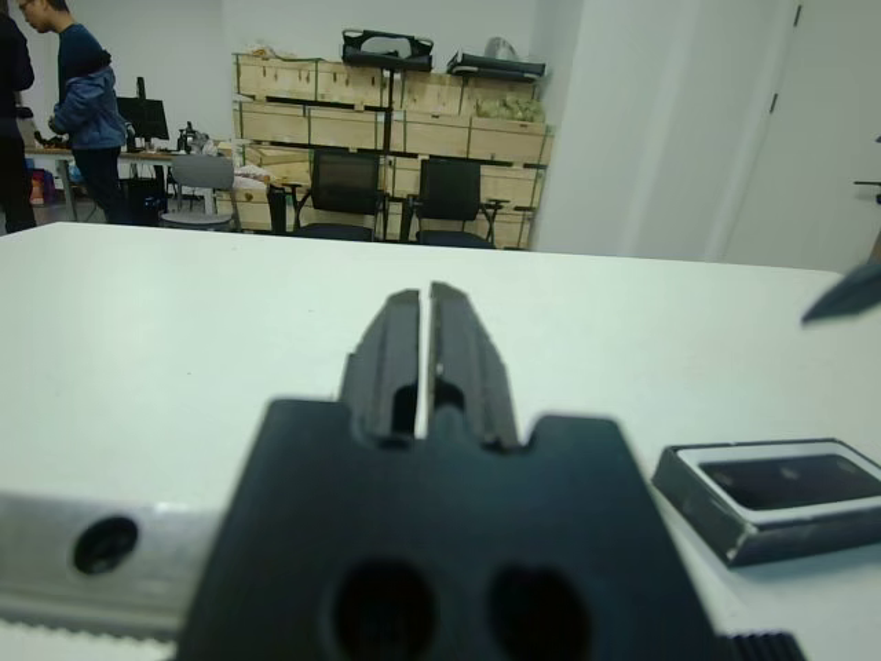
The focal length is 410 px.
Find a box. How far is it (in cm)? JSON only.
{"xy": [716, 514], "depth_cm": 18.9}
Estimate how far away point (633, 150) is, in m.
2.871
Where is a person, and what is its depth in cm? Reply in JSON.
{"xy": [83, 112], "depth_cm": 210.8}
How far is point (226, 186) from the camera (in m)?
3.036
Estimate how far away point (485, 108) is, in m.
3.238
